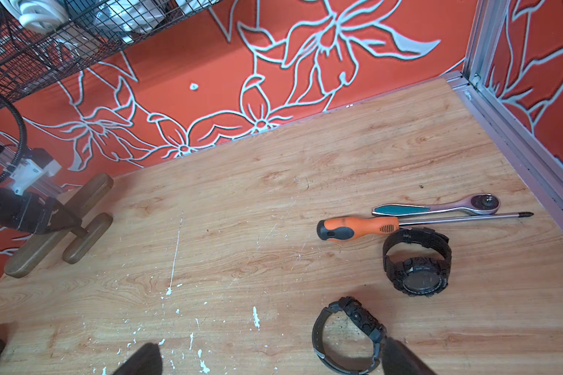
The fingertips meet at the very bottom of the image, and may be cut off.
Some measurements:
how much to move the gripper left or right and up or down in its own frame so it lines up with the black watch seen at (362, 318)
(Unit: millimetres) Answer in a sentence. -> The sideways and vertical offset from the gripper's axis to the black watch seen at (362, 318) is 91mm to the right and 116mm down.
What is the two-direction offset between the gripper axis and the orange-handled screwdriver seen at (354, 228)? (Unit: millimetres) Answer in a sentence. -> To center the orange-handled screwdriver seen at (354, 228) on the tool axis, the gripper moves 112mm to the right and 82mm down.
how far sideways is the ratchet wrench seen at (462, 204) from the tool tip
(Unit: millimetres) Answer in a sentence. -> The left-right offset of the ratchet wrench seen at (462, 204) with respect to the end effector is 254mm to the right.
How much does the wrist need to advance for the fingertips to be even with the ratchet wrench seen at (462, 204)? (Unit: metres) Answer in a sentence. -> Measured along the approach axis, the fingertips are short of the ratchet wrench seen at (462, 204) by 0.244m.
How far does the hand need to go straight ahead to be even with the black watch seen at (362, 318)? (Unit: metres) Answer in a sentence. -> The approach-axis offset between the TCP and the black watch seen at (362, 318) is 0.122m.
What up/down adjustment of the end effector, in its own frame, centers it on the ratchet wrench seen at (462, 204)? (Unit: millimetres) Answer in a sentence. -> The up/down offset of the ratchet wrench seen at (462, 204) from the tool axis, in the end effector's frame, is 49mm down.
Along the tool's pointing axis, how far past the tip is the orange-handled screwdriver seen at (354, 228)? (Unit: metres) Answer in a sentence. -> The along-axis distance from the fingertips to the orange-handled screwdriver seen at (354, 228) works out to 0.239m.
